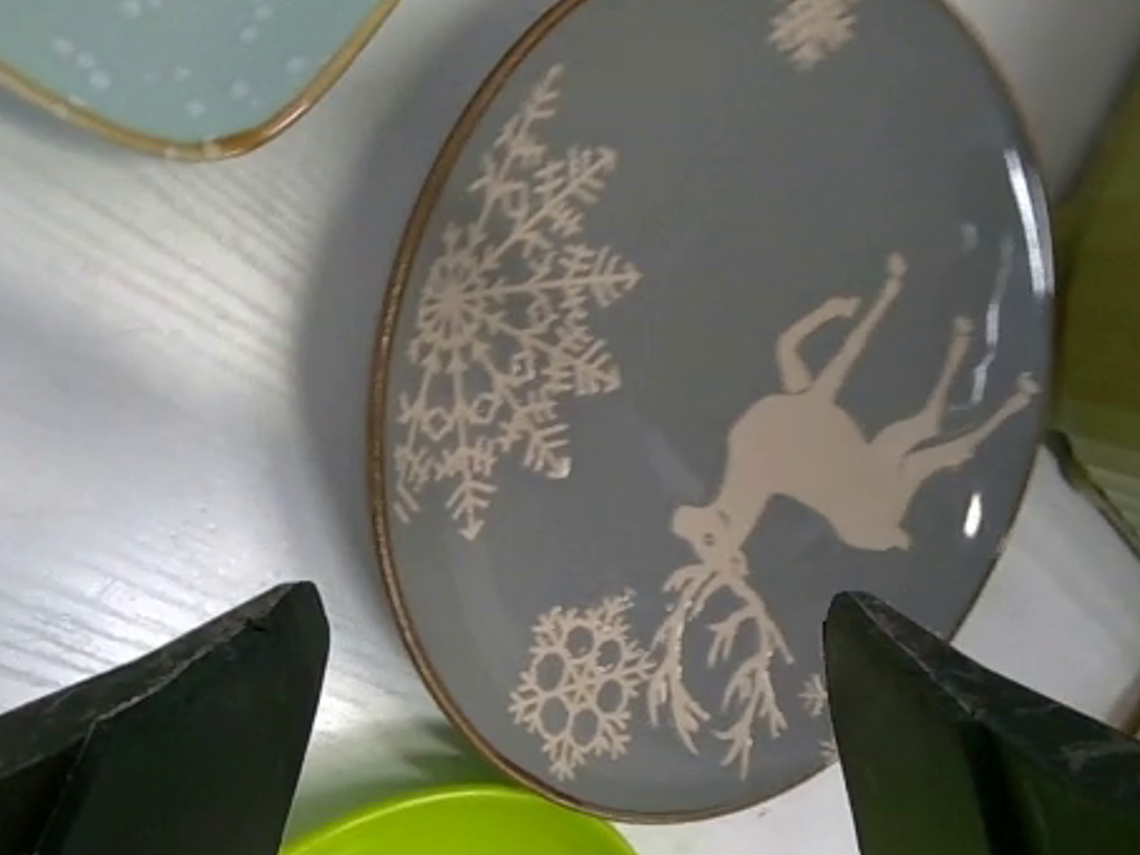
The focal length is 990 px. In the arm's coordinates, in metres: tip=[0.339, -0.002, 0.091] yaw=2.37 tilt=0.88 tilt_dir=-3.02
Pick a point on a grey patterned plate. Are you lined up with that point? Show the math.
Grey patterned plate: pixel (715, 338)
Going straight down, the gripper lands at: (406, 529)
Offset right in the picture: about 0.092 m
Offset up in the picture: about 0.032 m
Picture right, in the arm's axes = (cos(yaw), sin(yaw)) = (cos(2.37), sin(2.37)) = (-0.717, 0.697)
Picture up, in the arm's axes = (-sin(yaw), cos(yaw)) = (-0.697, -0.717)
Move = offset right * picture right + offset up * picture up = 0.092 * (-0.717, 0.697) + 0.032 * (-0.697, -0.717) = (-0.088, 0.041) m
New position = tip + move = (0.339, -0.002) + (-0.088, 0.041) = (0.251, 0.039) m
Distance to move = sqrt((-0.088)^2 + 0.041^2) = 0.097 m
Lined up (within 0.02 m)? 0.097 >= 0.02, so no
